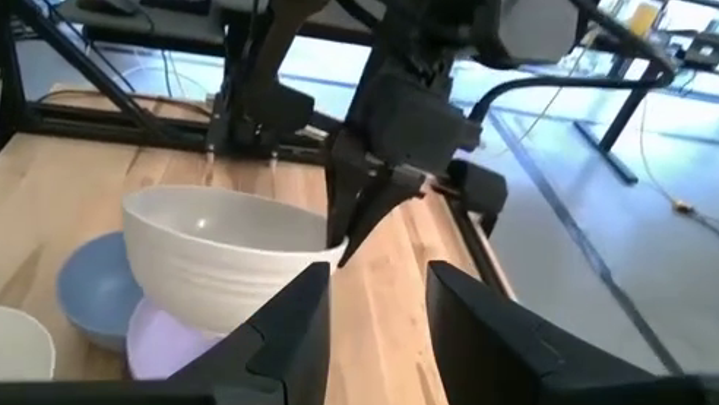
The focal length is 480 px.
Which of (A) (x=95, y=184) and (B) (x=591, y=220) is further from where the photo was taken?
(B) (x=591, y=220)

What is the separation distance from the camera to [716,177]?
366.5 centimetres

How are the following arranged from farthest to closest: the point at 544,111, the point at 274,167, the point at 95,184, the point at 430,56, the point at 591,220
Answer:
the point at 544,111 > the point at 591,220 > the point at 274,167 > the point at 95,184 > the point at 430,56

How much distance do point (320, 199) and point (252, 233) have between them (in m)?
0.400

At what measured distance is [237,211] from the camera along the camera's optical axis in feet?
1.293

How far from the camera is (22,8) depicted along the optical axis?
63.0 cm

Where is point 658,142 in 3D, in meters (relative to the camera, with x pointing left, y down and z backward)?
(-2.446, -0.492, -3.973)

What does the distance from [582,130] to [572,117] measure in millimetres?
233

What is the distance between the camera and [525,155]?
327.3cm

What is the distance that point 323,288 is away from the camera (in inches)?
3.49

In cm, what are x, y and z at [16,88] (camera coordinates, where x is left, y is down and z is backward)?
(53.0, -17.6, -70.0)

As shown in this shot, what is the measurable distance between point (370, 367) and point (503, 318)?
50.7 cm

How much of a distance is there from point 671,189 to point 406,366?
11.356 feet

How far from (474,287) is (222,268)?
20.8 cm

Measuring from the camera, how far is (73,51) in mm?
679

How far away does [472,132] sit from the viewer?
0.341m

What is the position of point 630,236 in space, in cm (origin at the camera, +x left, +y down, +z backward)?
(-152.7, 19.0, -273.5)

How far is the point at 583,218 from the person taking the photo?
9.132 feet

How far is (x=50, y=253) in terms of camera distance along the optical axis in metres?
0.569

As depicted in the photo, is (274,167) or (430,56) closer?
(430,56)

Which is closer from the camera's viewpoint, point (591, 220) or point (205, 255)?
point (205, 255)

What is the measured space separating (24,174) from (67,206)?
10.2 centimetres

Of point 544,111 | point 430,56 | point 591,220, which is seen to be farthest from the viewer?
point 544,111
